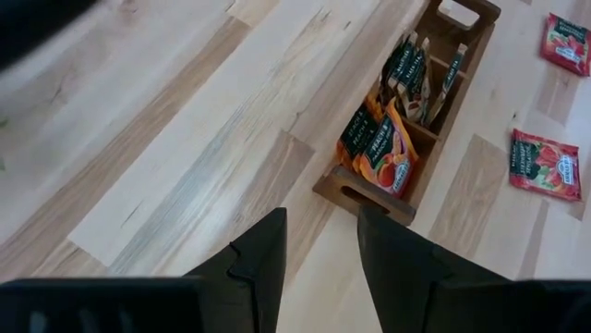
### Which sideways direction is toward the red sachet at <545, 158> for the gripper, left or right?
right

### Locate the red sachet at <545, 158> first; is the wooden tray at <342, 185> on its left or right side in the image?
left

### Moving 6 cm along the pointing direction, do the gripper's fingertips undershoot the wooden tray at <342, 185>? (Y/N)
Y

